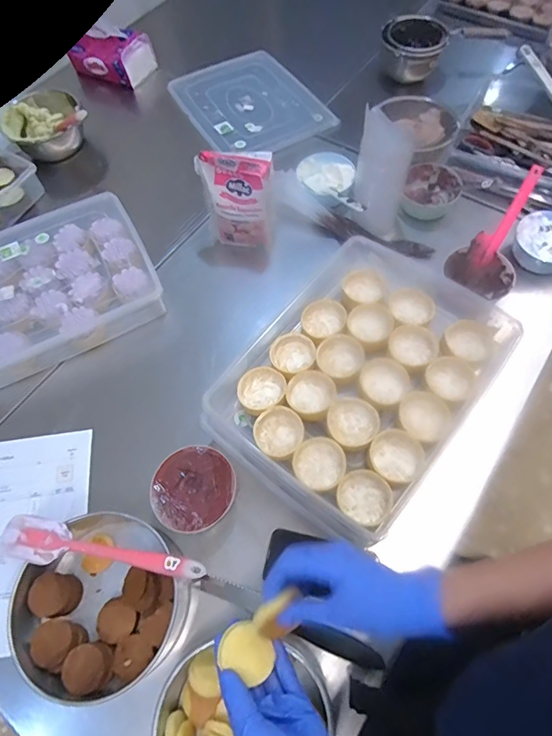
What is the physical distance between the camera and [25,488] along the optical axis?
2.153 ft

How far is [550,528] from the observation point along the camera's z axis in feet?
4.103

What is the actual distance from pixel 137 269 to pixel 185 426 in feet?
0.961

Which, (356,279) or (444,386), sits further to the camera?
(356,279)

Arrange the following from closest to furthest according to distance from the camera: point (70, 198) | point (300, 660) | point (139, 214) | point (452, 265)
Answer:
point (300, 660)
point (452, 265)
point (70, 198)
point (139, 214)

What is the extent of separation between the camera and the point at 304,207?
833 millimetres

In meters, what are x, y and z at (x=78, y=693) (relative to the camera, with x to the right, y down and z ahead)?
(-0.227, 0.373, 0.500)

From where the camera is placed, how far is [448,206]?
2.772 ft

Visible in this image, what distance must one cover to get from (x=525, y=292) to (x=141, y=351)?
0.693 metres

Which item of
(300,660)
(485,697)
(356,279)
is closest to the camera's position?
(485,697)

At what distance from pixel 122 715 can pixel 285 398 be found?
1.406ft

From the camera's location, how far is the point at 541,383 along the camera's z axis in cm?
144.9

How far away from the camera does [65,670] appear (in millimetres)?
509

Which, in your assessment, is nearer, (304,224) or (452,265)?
(452,265)

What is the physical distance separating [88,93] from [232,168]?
618 mm

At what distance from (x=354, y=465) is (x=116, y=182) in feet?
3.275

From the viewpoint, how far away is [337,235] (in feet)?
2.753

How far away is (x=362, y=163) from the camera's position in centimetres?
73.4

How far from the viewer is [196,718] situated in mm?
494

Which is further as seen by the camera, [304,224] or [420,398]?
[304,224]

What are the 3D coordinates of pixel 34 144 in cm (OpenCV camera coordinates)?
(-52.4, -48.5, 94.6)

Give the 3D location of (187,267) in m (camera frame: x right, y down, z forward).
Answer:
(-0.170, -0.192, 0.836)

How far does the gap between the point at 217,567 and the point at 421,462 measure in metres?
0.311
